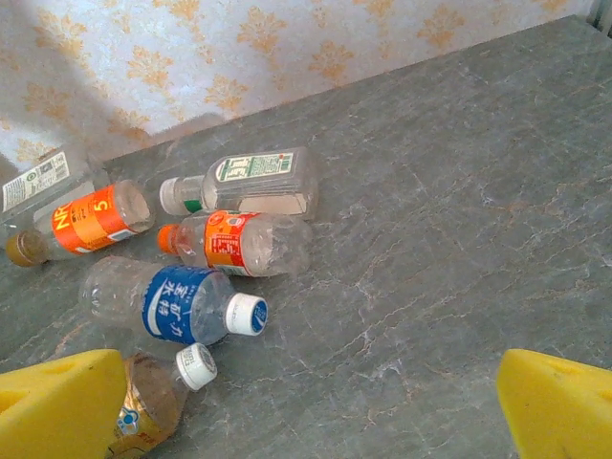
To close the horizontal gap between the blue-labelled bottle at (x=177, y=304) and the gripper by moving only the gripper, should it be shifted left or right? left
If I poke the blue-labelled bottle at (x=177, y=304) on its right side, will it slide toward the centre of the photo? no
